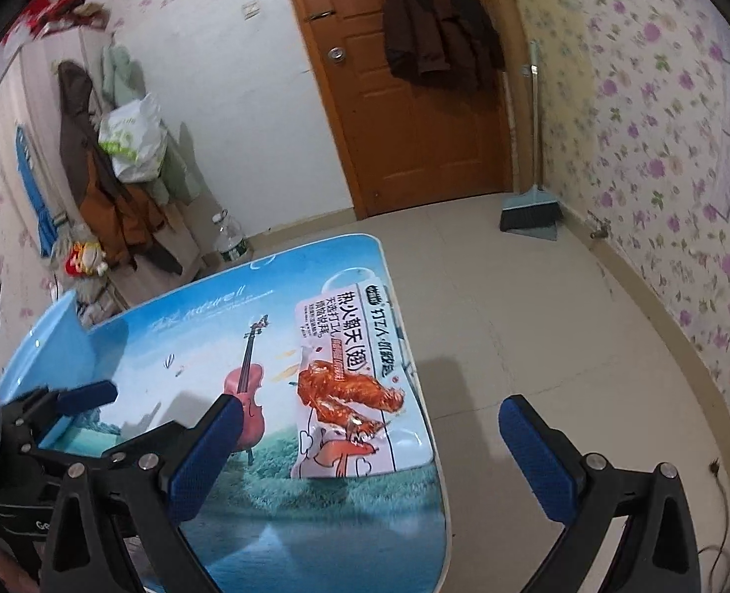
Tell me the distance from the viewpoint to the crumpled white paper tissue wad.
Not in this picture
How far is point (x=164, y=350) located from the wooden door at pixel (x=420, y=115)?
1.467 metres
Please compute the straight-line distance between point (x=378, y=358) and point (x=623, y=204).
1.128 metres
